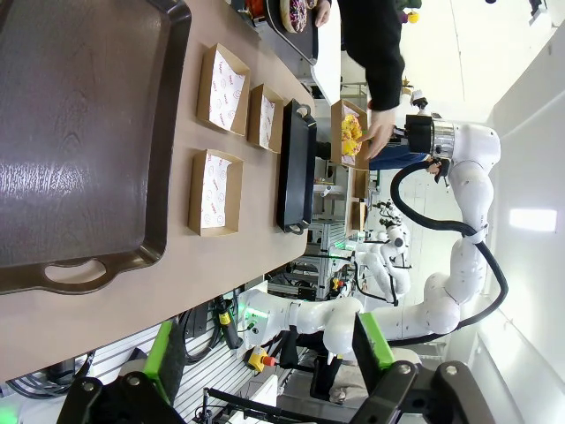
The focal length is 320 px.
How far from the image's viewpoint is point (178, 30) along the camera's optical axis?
41.2 cm

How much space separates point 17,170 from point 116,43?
7.96 inches

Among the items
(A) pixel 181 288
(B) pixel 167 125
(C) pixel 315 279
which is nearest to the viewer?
(B) pixel 167 125

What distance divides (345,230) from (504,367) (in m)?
2.223

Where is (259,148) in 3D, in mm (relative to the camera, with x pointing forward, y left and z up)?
(766, 43, 169)

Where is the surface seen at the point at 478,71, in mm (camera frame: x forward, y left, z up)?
(3666, -2927, 2139)

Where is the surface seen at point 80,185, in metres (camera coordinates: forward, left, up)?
(0.311, 0.219, 0.037)

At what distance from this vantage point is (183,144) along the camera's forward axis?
49.3cm

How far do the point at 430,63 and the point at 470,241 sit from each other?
447.7cm

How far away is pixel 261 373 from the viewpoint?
1.245 metres

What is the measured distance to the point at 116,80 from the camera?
1.106ft

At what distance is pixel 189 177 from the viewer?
515 millimetres

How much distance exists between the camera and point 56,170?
10.95 inches

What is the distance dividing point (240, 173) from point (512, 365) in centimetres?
320.1

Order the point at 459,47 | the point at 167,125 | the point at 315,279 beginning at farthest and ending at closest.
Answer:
the point at 459,47, the point at 315,279, the point at 167,125

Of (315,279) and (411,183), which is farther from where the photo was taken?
(411,183)

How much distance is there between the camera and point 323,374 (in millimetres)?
2844

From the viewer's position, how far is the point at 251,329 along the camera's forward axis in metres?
1.048

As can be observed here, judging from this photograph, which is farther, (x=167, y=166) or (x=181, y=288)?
(x=181, y=288)

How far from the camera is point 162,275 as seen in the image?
0.465 metres

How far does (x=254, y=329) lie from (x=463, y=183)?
807 millimetres

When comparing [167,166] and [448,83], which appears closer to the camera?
[167,166]

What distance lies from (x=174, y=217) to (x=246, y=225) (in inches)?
10.46
